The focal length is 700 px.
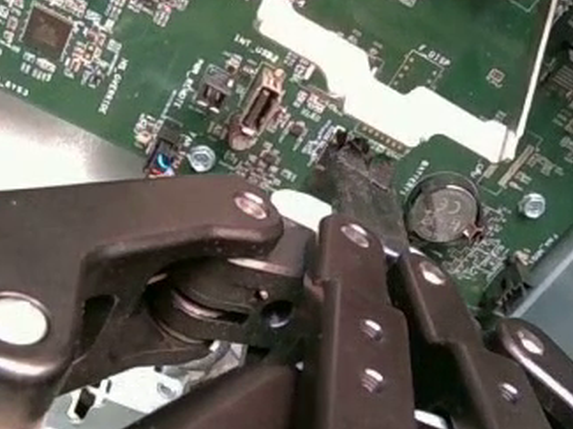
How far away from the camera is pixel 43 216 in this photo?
88 mm

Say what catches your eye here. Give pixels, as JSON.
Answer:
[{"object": "open cpu cover", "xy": [388, 89]}]

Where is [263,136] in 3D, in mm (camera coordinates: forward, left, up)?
(203, 7, 22)

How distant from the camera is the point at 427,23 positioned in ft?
0.608

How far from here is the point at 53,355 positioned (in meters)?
0.069

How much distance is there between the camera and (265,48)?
190 millimetres

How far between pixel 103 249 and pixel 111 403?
0.224 feet

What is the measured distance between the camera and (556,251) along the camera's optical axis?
0.722ft

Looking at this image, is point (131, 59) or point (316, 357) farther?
point (131, 59)

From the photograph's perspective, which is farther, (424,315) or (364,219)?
(364,219)

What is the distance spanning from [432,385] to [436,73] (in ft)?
0.365

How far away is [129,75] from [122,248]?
11.4 centimetres

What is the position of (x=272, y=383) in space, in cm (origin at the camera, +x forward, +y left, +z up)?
(8.6, 0.2, -2.1)

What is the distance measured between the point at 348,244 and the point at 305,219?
0.017m

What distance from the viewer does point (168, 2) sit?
0.601ft

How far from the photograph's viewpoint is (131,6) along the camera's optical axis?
18.4 centimetres

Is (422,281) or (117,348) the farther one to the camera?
(422,281)

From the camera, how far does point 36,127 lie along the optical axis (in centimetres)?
21.8
